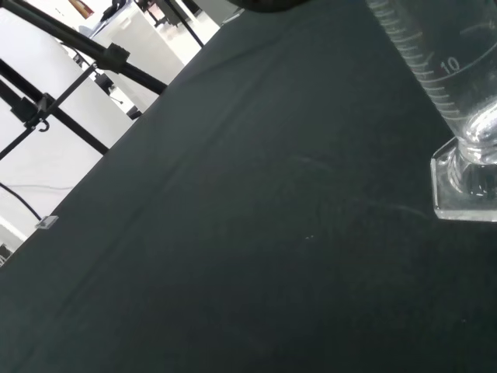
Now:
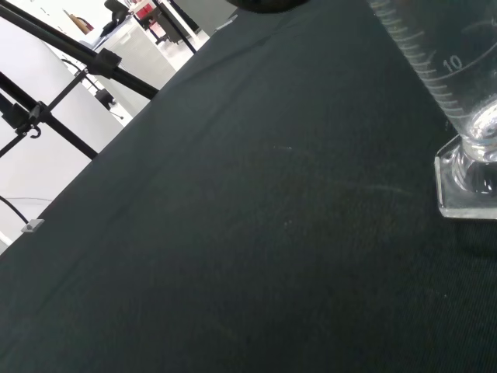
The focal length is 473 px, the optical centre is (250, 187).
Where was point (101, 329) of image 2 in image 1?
[127, 333]
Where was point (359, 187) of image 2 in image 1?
[378, 206]
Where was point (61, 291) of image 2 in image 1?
[83, 293]
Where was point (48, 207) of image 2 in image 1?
[60, 205]
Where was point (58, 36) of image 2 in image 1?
[67, 31]
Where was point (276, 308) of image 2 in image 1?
[301, 323]
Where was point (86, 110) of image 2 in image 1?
[88, 97]
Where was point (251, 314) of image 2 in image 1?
[277, 328]
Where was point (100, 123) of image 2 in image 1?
[102, 109]
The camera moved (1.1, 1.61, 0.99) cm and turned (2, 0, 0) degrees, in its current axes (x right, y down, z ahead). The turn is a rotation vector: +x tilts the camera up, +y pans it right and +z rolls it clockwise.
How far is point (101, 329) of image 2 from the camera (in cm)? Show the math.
In image 1: (127, 333)
Lens distortion: small
Corrected for the turn = (127, 333) rotated by (-2, 0, 0) degrees = (126, 351)
Parallax in x = 126 - 101 = 25 px
Pixels from centre = 126 - 250 = -124 px
Depth = (focal length * move right - pixels from centre * move ahead) / parallax = (473 * 1.1 - (-124) * 0.99) / 25 = (520.3 - (-122.76)) / 25 = 643.06 / 25 = 25.7 cm
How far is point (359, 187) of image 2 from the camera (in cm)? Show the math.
In image 1: (378, 206)
Lens distortion: small
Corrected for the turn = (378, 206) rotated by (-2, 0, 0) degrees = (378, 223)
Parallax in y = 223 - 187 = 36 px
Pixels from centre = 223 - 187 = 36 px
Depth = (focal length * move down - pixels from centre * move ahead) / parallax = (473 * 1.61 - 36 * 0.99) / 36 = (761.53 - 35.64) / 36 = 725.89 / 36 = 20.2 cm
